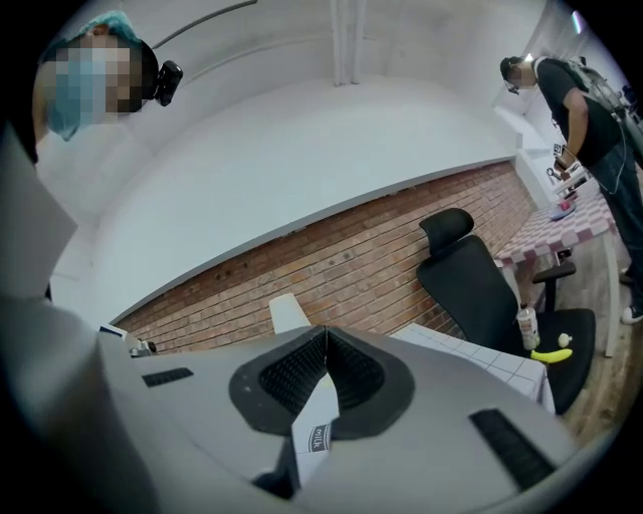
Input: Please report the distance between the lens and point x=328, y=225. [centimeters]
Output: Its depth is about 83.2 cm.
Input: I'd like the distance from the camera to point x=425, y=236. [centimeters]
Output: 79.1 cm or so.
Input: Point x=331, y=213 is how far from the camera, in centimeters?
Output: Point x=331, y=213 sits about 77.6 cm away.
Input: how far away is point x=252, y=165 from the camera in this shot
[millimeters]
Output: That's 784 mm.
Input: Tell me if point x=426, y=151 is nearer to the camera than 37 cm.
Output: no
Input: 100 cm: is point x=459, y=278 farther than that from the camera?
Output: no
